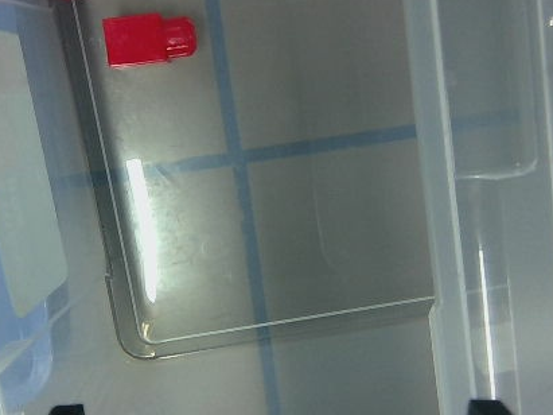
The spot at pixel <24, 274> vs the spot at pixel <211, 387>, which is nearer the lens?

The spot at pixel <24, 274>.

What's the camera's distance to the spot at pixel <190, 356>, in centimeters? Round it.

47 cm.

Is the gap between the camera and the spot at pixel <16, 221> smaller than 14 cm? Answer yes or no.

No.

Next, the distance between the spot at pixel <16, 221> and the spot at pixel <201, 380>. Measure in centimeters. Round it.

21 cm.

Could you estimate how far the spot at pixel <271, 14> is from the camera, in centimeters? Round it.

43 cm.

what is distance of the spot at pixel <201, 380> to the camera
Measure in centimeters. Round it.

47 cm.

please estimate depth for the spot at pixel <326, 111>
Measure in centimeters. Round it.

44 cm.

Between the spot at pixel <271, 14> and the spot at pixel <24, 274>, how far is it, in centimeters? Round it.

24 cm.

